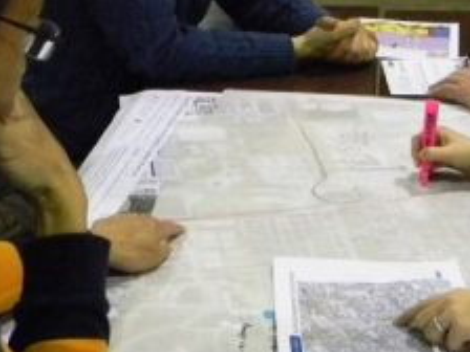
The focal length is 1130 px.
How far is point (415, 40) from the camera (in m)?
2.229
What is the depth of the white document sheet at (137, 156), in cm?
168.2
